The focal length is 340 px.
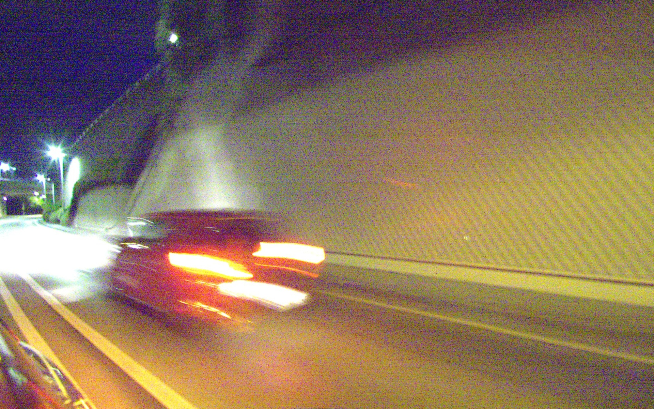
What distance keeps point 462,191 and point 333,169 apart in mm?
2719

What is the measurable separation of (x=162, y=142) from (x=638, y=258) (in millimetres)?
13581

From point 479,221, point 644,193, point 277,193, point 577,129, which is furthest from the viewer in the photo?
point 277,193

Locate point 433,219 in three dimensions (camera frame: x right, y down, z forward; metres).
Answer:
(1.90, 0.27, 5.81)

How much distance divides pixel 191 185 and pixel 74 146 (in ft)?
87.4

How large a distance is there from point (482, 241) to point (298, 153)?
4370mm

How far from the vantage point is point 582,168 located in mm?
4480

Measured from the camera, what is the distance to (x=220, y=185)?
10.2 metres

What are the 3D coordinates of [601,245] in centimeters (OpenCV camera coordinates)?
(358, 52, 434)

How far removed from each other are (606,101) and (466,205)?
214 cm

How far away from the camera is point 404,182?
618cm

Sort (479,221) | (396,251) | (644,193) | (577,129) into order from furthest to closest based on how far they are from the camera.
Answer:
(396,251) → (479,221) → (577,129) → (644,193)

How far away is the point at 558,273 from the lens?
4.65 meters

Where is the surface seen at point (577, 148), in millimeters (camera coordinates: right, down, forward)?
(3388, -700, 4499)

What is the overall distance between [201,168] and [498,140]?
341 inches

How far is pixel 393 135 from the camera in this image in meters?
6.23

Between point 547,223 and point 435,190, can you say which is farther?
point 435,190

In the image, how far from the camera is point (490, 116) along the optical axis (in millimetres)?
5184

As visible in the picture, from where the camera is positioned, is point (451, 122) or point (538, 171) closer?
point (538, 171)

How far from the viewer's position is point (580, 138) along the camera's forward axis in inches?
175

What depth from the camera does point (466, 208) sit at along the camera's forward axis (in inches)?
214

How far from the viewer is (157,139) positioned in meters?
13.5

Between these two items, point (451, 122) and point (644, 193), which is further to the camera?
point (451, 122)
